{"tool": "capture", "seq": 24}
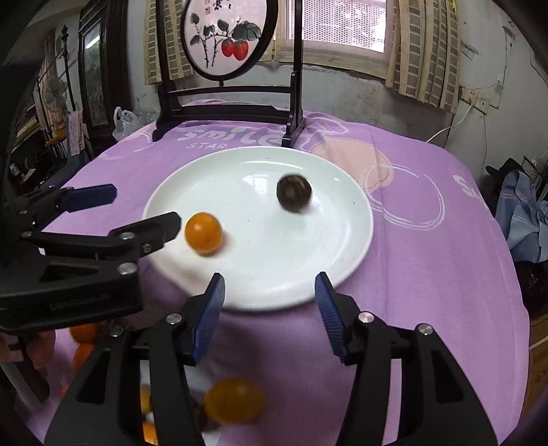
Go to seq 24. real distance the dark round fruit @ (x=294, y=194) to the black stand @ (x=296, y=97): 24.0 cm
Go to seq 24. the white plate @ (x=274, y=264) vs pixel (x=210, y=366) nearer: pixel (x=210, y=366)
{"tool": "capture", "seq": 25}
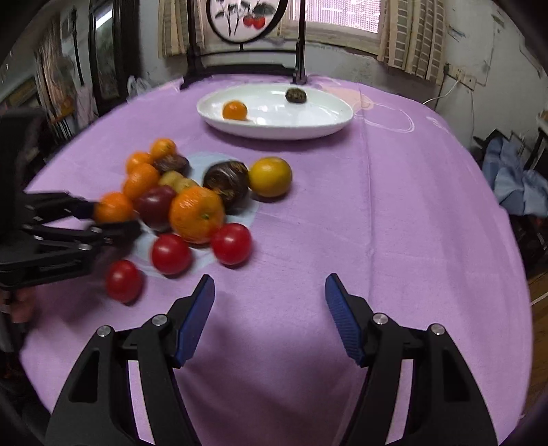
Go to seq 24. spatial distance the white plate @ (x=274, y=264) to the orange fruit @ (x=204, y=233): 7.1 cm
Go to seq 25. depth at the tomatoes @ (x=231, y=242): 14.0 cm
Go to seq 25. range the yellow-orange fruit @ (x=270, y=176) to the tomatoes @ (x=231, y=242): 6.9 cm
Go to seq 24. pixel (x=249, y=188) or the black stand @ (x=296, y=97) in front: pixel (x=249, y=188)
